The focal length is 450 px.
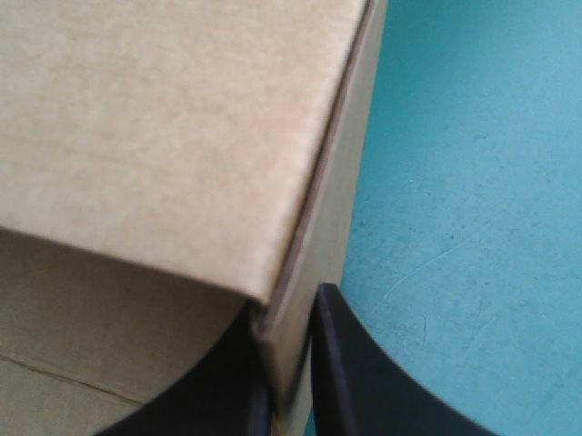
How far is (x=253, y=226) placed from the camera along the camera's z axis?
0.252 ft

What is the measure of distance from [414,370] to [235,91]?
0.195 metres

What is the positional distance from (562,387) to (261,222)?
22.2 cm

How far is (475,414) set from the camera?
223 millimetres

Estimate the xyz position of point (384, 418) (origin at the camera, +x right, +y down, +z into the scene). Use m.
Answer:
(0.013, 0.031, 0.063)

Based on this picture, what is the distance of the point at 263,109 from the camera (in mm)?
91

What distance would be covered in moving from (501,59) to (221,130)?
296 mm

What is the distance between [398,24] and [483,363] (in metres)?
0.246

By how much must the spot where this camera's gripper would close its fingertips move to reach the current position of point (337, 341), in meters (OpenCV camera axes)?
(0.008, -0.004, -0.034)

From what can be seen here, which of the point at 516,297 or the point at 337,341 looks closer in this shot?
the point at 337,341

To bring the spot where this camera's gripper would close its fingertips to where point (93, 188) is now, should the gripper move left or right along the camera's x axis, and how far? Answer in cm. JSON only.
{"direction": "left", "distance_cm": 3.7}

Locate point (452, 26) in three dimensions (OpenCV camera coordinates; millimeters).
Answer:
(122, -128, 339)

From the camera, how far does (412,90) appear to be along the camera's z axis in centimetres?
31.7

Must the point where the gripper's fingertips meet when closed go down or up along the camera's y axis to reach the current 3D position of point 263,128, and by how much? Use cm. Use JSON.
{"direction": "up", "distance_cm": 4.6}

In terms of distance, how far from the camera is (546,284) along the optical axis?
0.248 m

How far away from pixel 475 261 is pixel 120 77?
0.730 ft

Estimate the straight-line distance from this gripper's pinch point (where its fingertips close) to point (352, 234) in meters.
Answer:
0.154

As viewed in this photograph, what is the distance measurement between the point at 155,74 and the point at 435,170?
22.4 cm

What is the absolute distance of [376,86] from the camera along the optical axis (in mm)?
322

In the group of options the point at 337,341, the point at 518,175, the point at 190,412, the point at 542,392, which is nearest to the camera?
the point at 190,412

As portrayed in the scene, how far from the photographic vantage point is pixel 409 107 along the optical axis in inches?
12.21

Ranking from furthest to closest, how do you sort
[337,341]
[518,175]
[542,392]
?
[518,175] > [542,392] > [337,341]

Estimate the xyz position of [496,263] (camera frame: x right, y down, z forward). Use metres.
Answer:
(0.117, 0.038, 0.255)

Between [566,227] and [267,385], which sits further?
[566,227]

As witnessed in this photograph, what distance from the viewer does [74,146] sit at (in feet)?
0.288

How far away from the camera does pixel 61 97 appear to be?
9.5 centimetres

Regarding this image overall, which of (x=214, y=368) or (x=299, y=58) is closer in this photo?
(x=214, y=368)
